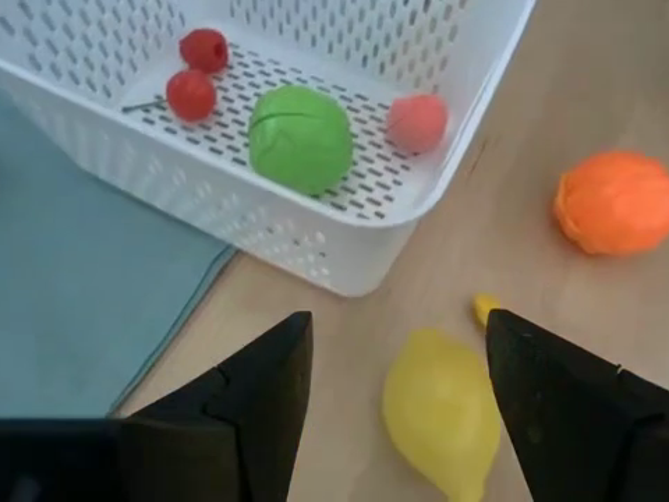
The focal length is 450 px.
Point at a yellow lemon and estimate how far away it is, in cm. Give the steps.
Position in the image: (438, 405)
Endpoints: (423, 473), (463, 344)
Size in the image = √((463 − 423)² + (473 − 344)²) = 135 px
Actual size ≈ 4.7 cm
Distance from the camera = focal length × actual size / size in the image = 450 × 4.7 / 135 = 15.7 cm
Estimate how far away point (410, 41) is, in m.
0.23
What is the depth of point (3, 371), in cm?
18.3
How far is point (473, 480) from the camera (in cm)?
15.4
